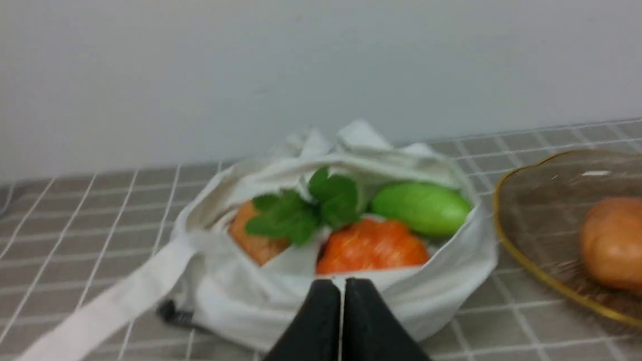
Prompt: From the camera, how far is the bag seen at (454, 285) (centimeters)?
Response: 31.5 cm

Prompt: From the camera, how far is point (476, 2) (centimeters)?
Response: 53.8 cm

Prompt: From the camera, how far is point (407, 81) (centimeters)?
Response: 57.5 cm

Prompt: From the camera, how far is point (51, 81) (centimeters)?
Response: 51.7 cm

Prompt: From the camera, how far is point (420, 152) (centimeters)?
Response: 37.7 cm

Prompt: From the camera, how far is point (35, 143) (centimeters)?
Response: 55.4 cm

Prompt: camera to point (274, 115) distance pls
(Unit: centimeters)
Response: 57.5 cm

